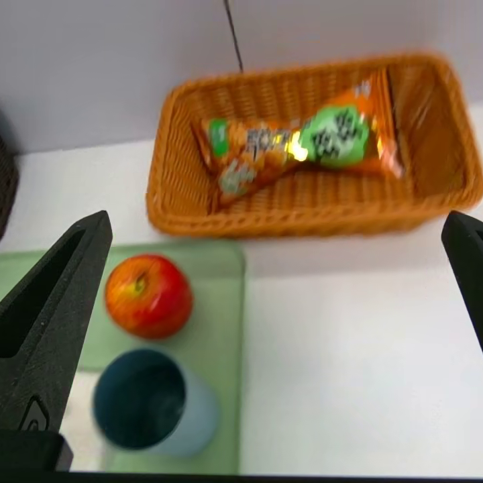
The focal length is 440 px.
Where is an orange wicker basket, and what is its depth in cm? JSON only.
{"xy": [253, 94], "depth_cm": 47.6}
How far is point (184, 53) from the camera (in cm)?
45.2
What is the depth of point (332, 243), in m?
0.45
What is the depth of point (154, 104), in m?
0.52
